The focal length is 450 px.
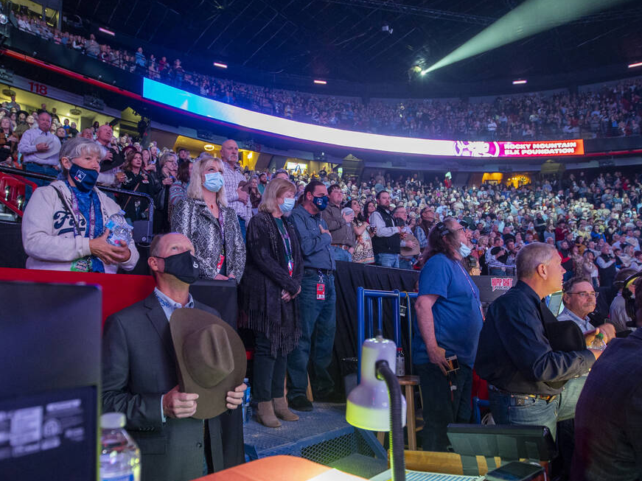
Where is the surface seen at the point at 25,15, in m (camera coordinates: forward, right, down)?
(13.38, -9.11, -6.93)

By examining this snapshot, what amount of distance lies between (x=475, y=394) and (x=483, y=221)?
13.7 metres

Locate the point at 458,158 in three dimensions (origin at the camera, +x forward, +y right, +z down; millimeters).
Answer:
(25968, 7856, -4712)

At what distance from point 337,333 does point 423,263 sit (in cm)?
166

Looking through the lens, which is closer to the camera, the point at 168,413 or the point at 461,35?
the point at 168,413

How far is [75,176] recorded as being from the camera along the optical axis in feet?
8.09

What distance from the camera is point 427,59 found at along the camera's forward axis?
76.4ft

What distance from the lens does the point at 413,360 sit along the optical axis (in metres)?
3.75

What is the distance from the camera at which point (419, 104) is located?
86.6 ft

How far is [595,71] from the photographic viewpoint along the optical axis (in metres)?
24.2

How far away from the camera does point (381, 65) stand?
947 inches

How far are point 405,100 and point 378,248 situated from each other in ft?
71.1

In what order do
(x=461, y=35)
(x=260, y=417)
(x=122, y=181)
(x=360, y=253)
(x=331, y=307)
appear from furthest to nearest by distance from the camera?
1. (x=461, y=35)
2. (x=360, y=253)
3. (x=122, y=181)
4. (x=331, y=307)
5. (x=260, y=417)

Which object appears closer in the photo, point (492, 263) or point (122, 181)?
point (122, 181)

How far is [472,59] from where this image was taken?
2325 centimetres

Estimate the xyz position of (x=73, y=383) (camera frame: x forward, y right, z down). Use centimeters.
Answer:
(55, -31, 18)

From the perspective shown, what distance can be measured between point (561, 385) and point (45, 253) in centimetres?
286

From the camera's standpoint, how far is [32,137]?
5173 mm

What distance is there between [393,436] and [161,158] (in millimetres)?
5611

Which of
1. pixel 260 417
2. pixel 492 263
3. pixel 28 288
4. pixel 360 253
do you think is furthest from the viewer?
pixel 492 263

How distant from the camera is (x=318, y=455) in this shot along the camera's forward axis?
335 centimetres

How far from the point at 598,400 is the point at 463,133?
25.2 meters

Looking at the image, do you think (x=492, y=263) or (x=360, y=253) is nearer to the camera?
(x=360, y=253)
